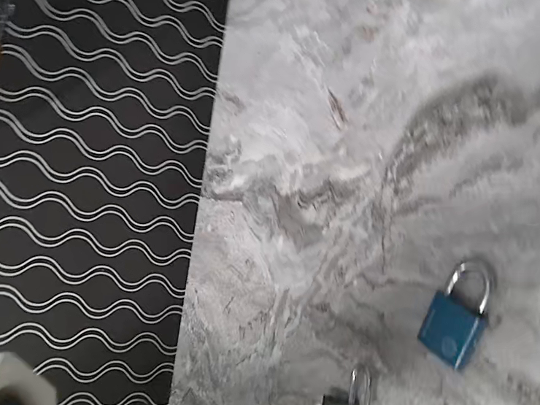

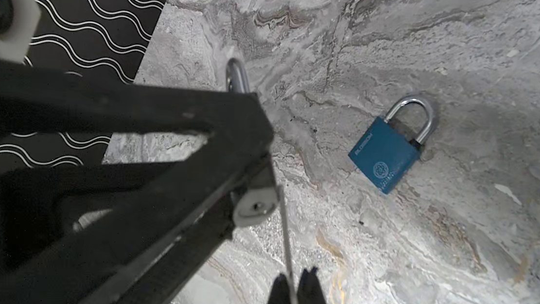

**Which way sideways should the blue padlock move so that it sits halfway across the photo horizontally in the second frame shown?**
left

